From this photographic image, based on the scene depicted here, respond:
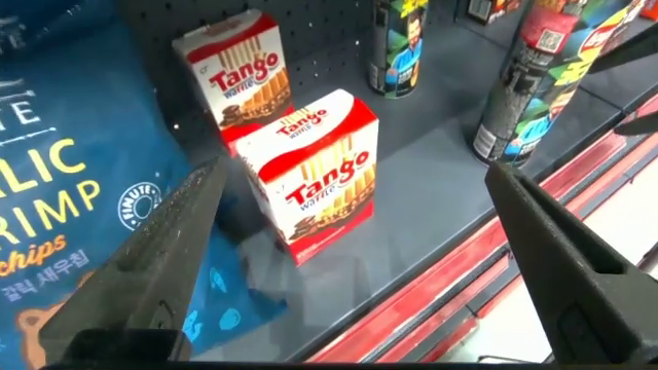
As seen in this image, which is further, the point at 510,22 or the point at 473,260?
the point at 510,22

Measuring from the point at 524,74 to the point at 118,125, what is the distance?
0.318 meters

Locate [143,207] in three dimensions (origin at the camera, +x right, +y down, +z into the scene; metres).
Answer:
(-0.126, 0.013, 0.233)

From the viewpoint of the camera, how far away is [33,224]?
0.186m

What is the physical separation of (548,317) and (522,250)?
0.80 inches

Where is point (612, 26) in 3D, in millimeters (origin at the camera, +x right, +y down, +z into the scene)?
(209, -120, 257)

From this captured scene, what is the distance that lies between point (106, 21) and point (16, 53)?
58 mm

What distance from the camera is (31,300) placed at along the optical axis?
18.9 cm

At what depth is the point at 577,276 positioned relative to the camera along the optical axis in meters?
0.082

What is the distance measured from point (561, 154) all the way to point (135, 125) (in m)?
0.447

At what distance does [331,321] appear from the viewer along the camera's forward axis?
304 mm

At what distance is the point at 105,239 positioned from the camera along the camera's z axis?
21.2 centimetres

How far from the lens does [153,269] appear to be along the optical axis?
7.9 cm

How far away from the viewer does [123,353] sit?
64 millimetres

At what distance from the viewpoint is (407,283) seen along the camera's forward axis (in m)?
0.325

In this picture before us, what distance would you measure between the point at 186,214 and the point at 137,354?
0.130ft

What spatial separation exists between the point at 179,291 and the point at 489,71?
0.540m

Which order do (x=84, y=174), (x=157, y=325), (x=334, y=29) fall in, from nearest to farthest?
(x=157, y=325)
(x=84, y=174)
(x=334, y=29)

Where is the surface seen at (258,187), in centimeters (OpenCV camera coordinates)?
(-5.0, -0.1, 24.3)

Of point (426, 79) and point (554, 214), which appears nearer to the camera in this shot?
point (554, 214)

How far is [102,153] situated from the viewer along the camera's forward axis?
20.9cm

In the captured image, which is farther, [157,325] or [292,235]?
[292,235]

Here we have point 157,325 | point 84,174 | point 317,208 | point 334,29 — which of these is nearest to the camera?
point 157,325
